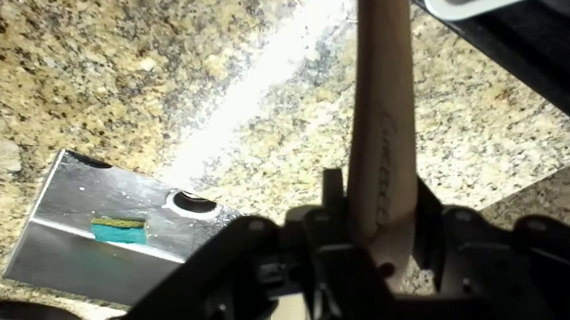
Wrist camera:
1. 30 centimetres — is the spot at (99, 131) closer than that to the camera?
No.
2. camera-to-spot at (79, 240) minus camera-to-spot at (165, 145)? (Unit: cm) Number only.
49.8
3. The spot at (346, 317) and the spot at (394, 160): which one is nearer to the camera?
spot at (346, 317)
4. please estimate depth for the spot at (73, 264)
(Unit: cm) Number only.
99.0
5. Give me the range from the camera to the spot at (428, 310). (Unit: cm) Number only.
9.2
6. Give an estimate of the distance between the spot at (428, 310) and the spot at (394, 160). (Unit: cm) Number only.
5.6
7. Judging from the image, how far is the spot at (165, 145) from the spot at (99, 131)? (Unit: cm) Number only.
7.4
